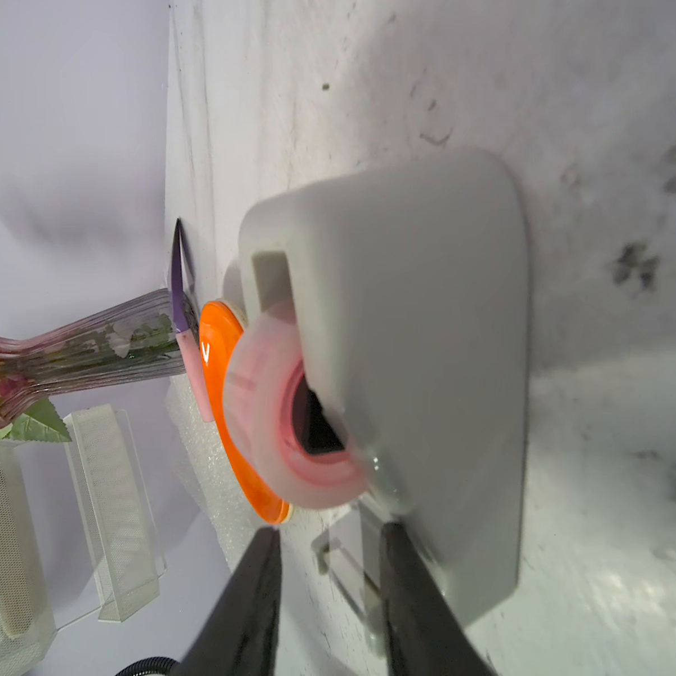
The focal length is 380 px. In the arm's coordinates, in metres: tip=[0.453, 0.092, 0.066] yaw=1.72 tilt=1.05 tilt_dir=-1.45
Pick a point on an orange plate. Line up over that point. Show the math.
Orange plate: at (221, 329)
Going straight down, the gripper lands at: (469, 473)
Error right in the picture ~ -0.199 m
Error up in the picture ~ -0.028 m (measured parallel to the ground, though from here the point appears above the landing spot)
Picture right, in the arm's axes = (cos(yaw), sin(yaw)) = (cos(1.72), sin(1.72)) = (-0.149, 0.989)
Picture up, in the arm's axes = (-sin(yaw), cos(yaw)) = (-0.989, -0.149)
Move = error right * picture right + error up * picture up = -0.199 * (-0.149, 0.989) + (-0.028) * (-0.989, -0.149) = (0.057, -0.193) m
Target = tip + move = (0.453, 0.092) + (0.057, -0.193) = (0.510, -0.101) m
Distance to move = sqrt(0.057**2 + (-0.193)**2) = 0.201 m
Already lined up (within 0.02 m)? 0.201 >= 0.02, so no
